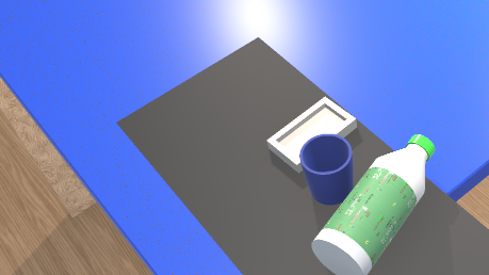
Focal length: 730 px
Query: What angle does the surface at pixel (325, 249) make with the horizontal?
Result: 90 degrees
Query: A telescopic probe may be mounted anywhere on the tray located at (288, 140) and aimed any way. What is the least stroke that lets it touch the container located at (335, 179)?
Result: 1.8 cm
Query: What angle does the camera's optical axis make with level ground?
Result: 48 degrees
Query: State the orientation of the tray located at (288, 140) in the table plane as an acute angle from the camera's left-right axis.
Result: 38 degrees
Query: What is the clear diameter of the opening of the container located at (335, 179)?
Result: 5.1 cm
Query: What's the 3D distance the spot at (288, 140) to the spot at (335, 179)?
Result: 12.2 cm
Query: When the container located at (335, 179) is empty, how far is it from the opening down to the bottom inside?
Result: 5.9 cm
